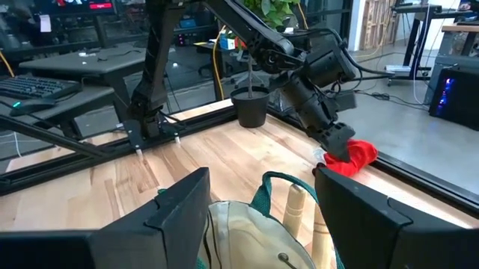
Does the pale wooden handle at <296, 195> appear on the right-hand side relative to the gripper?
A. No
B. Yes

B

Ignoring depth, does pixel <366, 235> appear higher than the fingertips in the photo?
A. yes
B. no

B

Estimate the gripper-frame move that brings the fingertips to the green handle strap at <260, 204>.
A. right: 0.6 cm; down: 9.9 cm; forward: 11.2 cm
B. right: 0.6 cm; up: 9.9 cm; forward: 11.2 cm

A

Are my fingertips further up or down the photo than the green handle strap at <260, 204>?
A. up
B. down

A

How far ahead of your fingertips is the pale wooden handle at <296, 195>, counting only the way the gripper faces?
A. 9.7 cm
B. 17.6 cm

A

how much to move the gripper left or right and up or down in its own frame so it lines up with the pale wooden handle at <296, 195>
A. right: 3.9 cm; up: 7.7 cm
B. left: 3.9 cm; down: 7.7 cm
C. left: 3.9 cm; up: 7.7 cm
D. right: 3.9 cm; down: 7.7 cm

D

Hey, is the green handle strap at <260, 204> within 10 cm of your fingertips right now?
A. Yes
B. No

B

